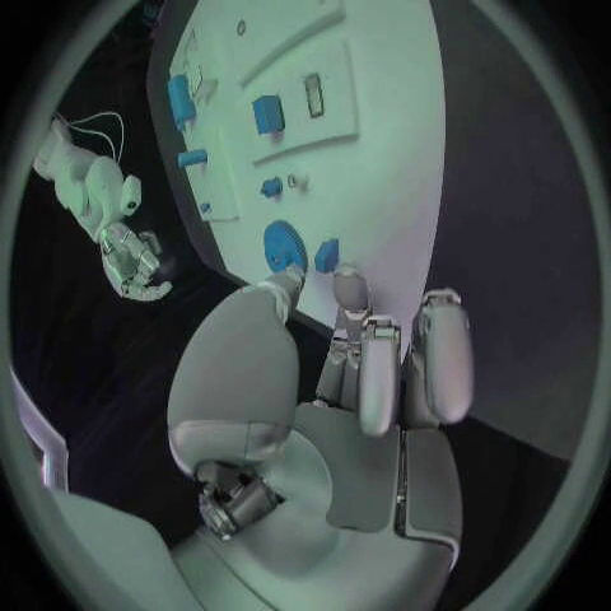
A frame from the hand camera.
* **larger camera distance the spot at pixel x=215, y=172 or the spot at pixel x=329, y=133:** The spot at pixel x=215, y=172.
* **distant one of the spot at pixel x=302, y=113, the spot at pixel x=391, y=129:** The spot at pixel x=302, y=113.
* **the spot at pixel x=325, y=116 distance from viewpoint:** 9.2 cm.
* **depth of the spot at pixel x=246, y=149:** 14.5 cm.
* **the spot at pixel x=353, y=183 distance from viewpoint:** 11.6 cm.
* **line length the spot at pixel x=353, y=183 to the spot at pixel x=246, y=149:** 11.5 cm.
